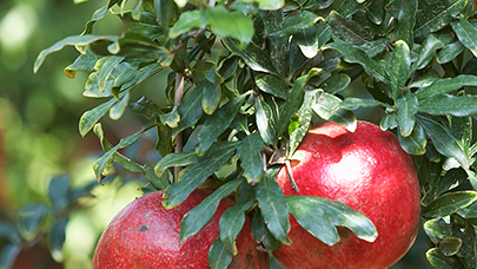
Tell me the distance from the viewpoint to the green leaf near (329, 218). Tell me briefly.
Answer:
Somewhere near 30.6 inches.
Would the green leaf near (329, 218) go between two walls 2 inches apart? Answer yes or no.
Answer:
Yes.
